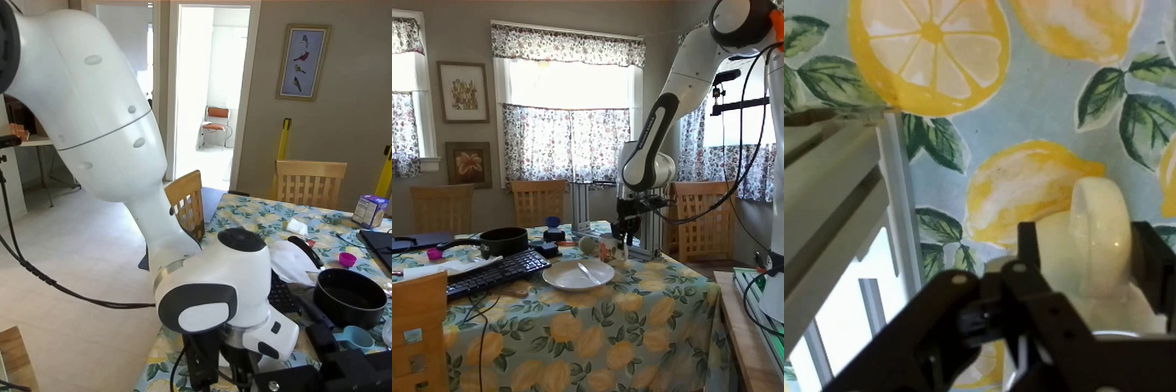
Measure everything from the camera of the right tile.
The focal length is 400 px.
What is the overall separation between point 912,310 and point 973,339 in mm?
24

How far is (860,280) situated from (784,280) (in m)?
0.102

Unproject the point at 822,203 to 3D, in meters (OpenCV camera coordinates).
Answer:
(-0.052, 0.002, 0.137)

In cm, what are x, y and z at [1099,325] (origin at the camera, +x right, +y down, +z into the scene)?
(4.8, 5.2, 15.6)

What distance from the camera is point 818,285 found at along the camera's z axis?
133mm

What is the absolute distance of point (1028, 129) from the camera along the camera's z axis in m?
0.213

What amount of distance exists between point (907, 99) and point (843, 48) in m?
0.038

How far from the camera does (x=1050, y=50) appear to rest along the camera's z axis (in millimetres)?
194

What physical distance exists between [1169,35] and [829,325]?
0.775 feet

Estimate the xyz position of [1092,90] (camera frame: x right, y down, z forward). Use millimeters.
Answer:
(57, -54, 200)

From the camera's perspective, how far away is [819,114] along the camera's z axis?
21.1 centimetres

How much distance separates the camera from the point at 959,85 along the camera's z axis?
0.678 ft

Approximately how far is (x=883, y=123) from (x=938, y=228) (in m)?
0.079

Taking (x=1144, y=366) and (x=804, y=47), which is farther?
(x=804, y=47)

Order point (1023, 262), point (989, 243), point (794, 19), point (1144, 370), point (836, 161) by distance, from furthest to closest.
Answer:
point (989, 243) > point (794, 19) > point (836, 161) > point (1023, 262) > point (1144, 370)

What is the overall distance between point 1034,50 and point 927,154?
0.079m

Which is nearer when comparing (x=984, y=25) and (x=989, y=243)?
(x=984, y=25)

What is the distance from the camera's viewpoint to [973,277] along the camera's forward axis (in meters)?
0.120

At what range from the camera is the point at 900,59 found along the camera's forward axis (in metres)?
0.205

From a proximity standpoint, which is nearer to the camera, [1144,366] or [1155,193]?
[1144,366]

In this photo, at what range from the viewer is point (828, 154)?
0.512 feet

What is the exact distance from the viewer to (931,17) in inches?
7.64

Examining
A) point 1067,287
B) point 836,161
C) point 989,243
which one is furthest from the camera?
point 989,243
